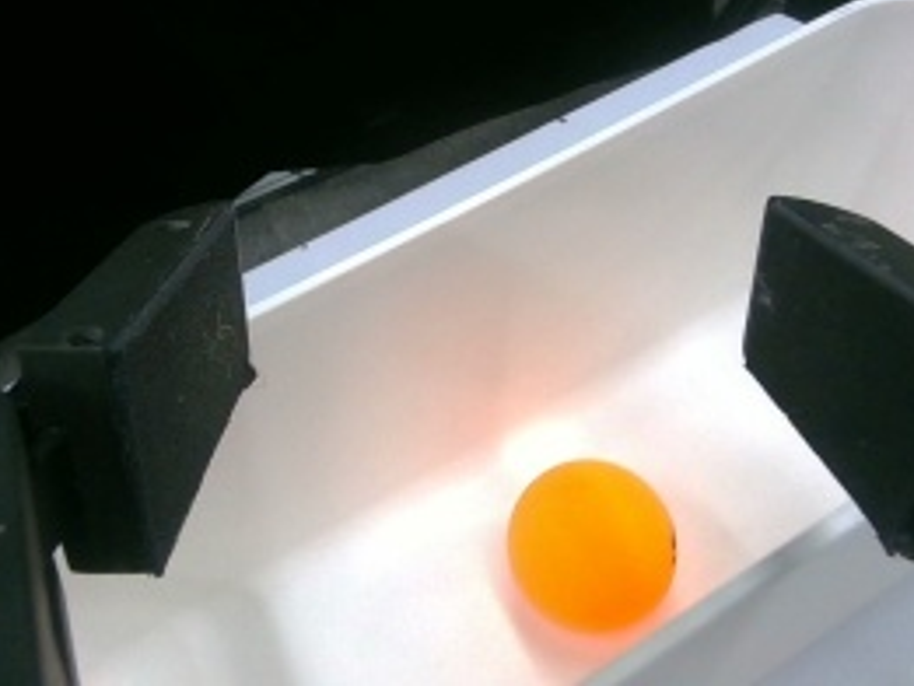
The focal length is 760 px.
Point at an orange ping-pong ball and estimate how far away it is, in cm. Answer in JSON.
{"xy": [590, 537], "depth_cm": 17.8}
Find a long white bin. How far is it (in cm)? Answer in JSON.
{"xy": [499, 330], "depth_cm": 19.7}
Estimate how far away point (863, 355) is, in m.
0.083
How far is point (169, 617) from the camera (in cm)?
19.8
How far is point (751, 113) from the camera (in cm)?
19.3
